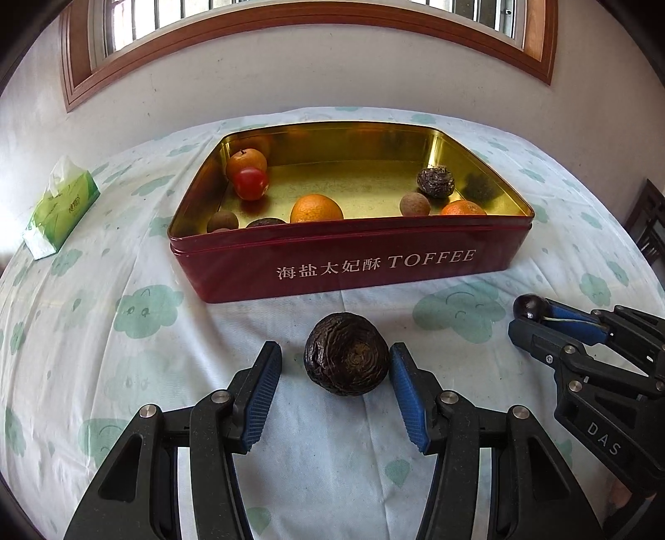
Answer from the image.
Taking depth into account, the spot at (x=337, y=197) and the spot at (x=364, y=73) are 50 cm apart.
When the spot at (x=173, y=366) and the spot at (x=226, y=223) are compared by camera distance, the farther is the spot at (x=226, y=223).
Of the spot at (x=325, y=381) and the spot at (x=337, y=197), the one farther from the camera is the spot at (x=337, y=197).
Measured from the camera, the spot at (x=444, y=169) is 21 cm away.
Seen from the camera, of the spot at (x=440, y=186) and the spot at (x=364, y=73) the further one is the spot at (x=364, y=73).
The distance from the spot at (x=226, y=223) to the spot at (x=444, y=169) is 20 cm.
